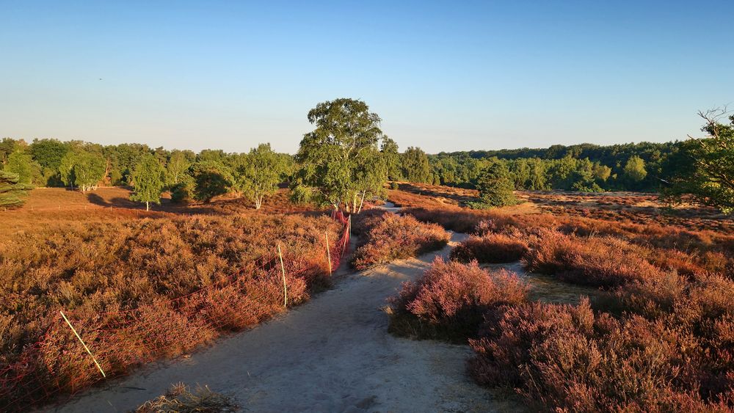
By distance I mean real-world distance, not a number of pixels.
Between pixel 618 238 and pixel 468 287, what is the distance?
945 cm

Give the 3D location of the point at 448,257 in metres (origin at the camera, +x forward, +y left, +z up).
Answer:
(12.07, -2.95, -1.85)

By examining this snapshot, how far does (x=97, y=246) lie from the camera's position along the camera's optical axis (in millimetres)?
13078

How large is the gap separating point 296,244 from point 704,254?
13.0 m

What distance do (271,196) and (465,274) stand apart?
49.9 m

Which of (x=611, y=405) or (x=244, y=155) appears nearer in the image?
(x=611, y=405)

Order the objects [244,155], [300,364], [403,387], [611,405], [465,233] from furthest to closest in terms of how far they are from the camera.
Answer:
[244,155] > [465,233] > [300,364] > [403,387] > [611,405]

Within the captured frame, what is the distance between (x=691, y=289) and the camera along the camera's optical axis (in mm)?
5254

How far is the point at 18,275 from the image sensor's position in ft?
31.4

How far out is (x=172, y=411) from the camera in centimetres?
409

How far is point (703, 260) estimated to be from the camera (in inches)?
361

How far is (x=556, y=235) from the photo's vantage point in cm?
1173

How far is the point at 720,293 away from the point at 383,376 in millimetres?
5085

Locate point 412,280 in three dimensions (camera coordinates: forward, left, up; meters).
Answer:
(10.30, -1.41, -2.28)

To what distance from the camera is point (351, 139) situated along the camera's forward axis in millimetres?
29891

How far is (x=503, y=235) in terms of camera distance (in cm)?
1370

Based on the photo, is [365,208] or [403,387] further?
[365,208]

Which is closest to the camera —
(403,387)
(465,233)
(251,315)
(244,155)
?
(403,387)

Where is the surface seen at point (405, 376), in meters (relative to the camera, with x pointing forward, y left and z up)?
(4.90, -0.56, -2.50)

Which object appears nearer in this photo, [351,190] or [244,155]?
[351,190]

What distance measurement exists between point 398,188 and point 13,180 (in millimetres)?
60190

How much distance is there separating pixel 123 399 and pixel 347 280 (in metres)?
7.00

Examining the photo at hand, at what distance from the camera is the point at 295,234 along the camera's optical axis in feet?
50.7
